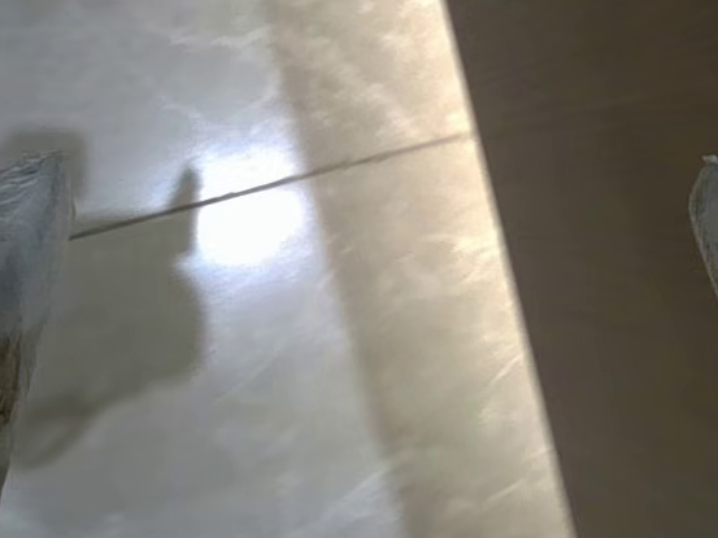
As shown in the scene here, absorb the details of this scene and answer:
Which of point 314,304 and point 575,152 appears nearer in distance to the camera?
point 575,152

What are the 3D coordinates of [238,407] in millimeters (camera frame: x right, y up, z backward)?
(-103, -117, -715)

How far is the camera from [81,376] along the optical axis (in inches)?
26.83

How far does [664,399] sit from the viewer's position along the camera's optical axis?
0.396m

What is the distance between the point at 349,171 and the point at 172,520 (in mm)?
332

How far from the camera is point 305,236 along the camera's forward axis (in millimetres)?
718

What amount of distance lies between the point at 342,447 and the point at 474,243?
0.705 feet

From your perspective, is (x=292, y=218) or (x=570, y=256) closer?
(x=570, y=256)

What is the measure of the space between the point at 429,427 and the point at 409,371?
0.177ft

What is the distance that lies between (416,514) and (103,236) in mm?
366

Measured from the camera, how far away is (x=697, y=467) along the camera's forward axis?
38.8cm

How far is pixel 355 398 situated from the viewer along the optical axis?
740 mm

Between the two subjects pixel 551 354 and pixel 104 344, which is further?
pixel 104 344

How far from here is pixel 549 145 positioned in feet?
1.396

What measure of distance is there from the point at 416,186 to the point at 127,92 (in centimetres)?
25.7

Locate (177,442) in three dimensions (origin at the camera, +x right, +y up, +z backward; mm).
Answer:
(-153, -145, -705)

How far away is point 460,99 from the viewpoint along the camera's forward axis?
74.0cm

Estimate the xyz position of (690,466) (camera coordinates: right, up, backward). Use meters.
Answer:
(0.151, -0.090, -0.394)

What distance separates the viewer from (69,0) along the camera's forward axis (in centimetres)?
65.6

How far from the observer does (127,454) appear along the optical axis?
0.696 meters

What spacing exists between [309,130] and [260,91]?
2.08 inches
